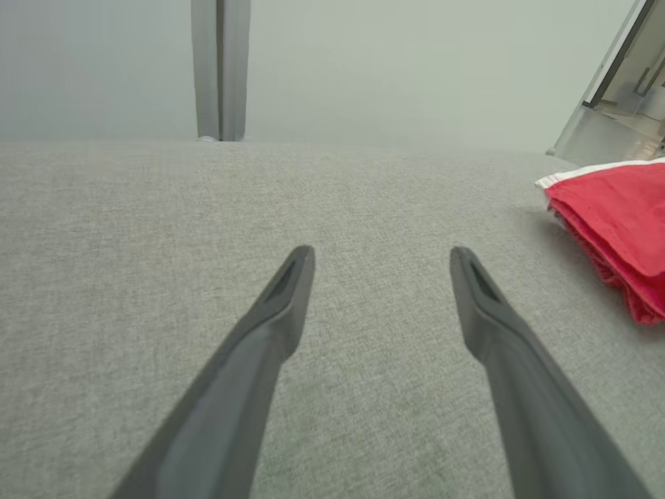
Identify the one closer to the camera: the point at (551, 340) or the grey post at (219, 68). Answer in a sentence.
The point at (551, 340) is closer to the camera.

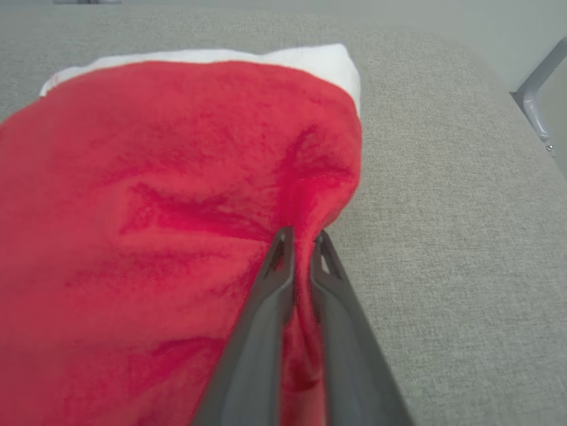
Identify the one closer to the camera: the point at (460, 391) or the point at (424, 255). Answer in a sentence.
The point at (460, 391) is closer to the camera.

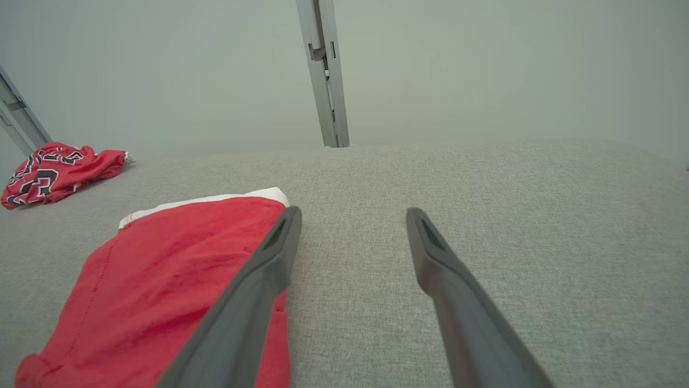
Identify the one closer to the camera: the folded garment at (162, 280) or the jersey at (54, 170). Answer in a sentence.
The folded garment is closer to the camera.

